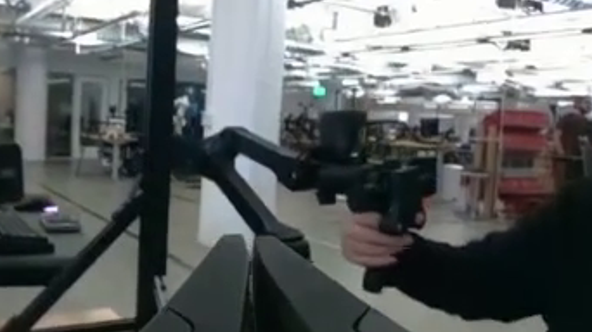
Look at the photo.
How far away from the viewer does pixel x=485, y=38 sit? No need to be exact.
5.0 m

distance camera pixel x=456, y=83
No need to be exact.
5.2 m

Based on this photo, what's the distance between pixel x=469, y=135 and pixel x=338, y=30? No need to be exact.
1.4 m

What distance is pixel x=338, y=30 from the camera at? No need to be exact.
5.1 m

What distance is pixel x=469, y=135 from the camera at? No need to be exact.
5.0 m

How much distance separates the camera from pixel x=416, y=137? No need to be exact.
5.1 m

